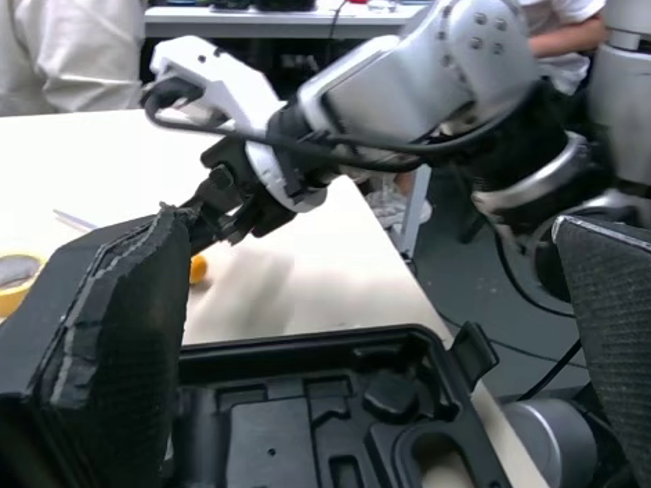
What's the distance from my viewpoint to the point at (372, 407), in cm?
28.3 cm
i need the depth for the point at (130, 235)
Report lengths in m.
0.079 m
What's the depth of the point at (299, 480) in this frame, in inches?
9.7 in
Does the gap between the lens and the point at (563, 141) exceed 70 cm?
no
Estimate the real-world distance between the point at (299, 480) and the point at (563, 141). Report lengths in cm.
22.1 cm
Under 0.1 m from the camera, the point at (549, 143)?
no
